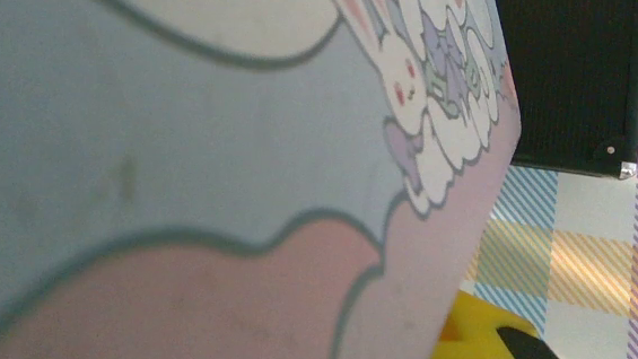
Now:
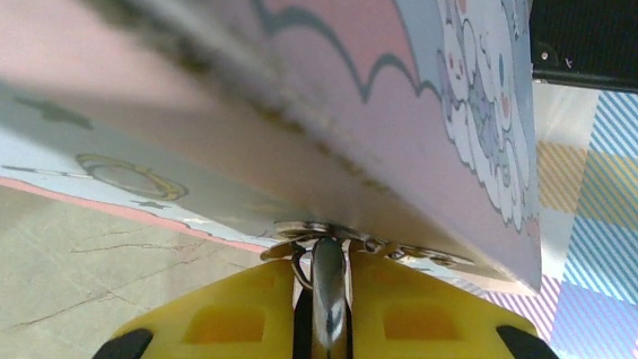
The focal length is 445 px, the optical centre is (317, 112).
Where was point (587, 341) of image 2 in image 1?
out of view
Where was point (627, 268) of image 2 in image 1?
hidden
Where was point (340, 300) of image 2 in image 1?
moved
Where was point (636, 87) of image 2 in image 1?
[521, 162]
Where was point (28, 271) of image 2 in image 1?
out of view
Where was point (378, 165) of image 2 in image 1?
out of view
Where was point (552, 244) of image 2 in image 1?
hidden
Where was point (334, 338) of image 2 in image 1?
out of view
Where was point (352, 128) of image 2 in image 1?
out of view
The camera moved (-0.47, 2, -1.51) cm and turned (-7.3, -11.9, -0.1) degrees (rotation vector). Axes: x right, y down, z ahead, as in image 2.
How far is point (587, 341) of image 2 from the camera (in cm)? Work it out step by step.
Same point in image 1: out of view, so can't triangulate
Depth ≈ 55.4 cm
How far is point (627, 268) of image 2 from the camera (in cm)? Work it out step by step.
Same point in image 1: hidden, so can't triangulate
Depth ≈ 54.1 cm
